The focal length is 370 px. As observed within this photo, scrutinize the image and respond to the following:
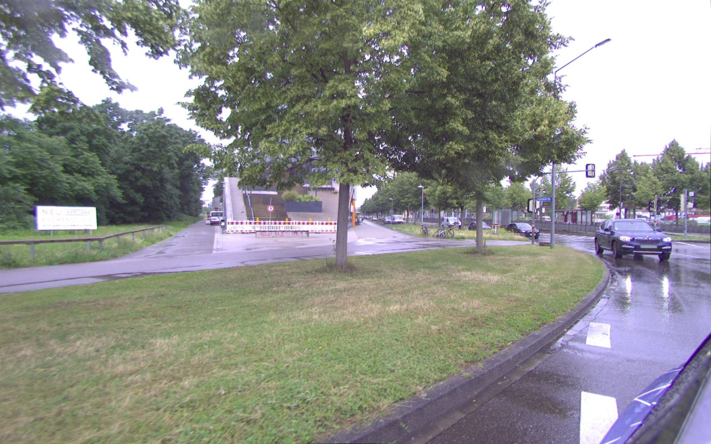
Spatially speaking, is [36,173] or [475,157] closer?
[475,157]

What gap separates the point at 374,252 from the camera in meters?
16.9

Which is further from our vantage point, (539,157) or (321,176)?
(539,157)

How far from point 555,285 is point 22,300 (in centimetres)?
1027

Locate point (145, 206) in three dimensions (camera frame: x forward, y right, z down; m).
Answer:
(56.90, -31.72, -1.66)

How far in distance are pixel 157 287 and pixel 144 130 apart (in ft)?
161

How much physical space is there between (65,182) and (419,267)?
3606cm

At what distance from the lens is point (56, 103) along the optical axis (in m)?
4.44

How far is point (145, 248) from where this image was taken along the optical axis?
55.6ft

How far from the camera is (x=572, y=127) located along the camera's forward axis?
13979 millimetres

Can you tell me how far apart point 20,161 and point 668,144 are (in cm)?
7804

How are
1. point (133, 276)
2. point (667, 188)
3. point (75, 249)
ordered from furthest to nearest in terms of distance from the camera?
point (667, 188)
point (75, 249)
point (133, 276)

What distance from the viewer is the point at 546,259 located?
43.6 feet

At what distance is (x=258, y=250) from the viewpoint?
16.4 m

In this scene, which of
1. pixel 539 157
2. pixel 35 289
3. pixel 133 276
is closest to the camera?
pixel 35 289

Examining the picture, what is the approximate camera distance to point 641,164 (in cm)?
6216

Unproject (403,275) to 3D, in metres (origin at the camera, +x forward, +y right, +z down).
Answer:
(10.26, 1.48, 1.56)

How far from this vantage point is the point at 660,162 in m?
53.5

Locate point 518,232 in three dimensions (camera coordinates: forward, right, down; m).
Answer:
(29.44, 13.45, 1.14)

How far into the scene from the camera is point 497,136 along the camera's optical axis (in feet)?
30.1

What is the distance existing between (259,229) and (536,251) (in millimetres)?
22227

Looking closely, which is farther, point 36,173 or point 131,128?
point 131,128

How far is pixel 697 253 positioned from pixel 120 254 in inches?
975
